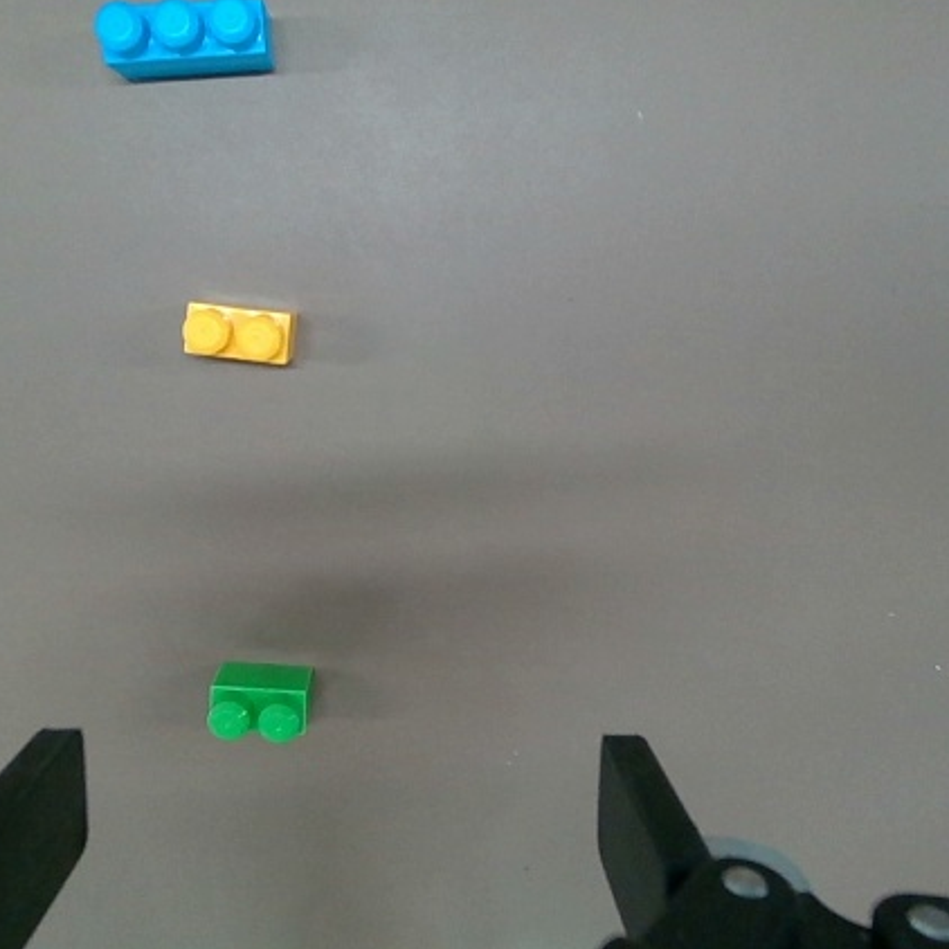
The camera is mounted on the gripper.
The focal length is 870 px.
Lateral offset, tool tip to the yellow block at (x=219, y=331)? 101 mm left
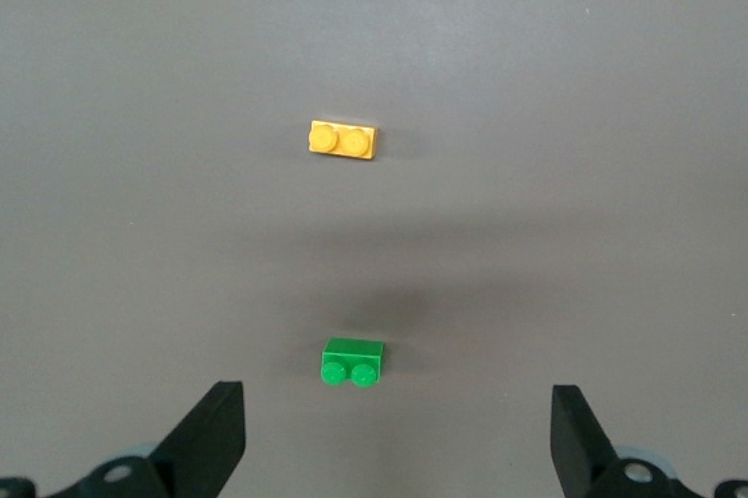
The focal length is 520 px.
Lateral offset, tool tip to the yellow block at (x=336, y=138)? 87 mm left
